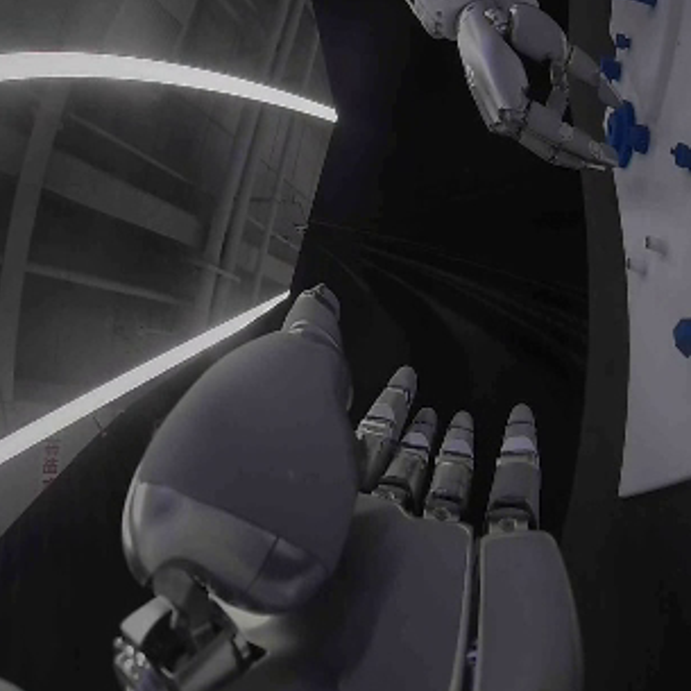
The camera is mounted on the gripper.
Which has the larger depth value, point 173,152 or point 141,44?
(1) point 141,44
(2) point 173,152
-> 2
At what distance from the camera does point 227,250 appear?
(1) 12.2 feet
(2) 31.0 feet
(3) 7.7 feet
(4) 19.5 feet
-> 3
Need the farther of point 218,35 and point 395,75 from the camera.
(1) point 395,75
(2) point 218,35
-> 2
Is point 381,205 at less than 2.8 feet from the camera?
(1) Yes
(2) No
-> 2
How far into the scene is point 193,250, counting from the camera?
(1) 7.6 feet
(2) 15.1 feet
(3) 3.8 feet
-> 1
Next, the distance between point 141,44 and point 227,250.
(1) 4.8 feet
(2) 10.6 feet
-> 1
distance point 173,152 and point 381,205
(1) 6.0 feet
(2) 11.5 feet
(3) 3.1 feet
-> 1
